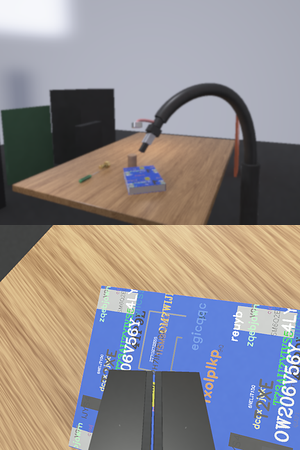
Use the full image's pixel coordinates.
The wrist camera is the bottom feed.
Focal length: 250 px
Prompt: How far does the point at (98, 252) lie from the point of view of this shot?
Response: 27.3 centimeters

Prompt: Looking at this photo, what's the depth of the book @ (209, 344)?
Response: 20.5 centimeters

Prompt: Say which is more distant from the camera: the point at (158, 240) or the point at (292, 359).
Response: the point at (158, 240)

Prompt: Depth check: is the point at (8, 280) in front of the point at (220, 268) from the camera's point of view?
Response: nope

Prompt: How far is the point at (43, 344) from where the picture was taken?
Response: 27.7 centimeters

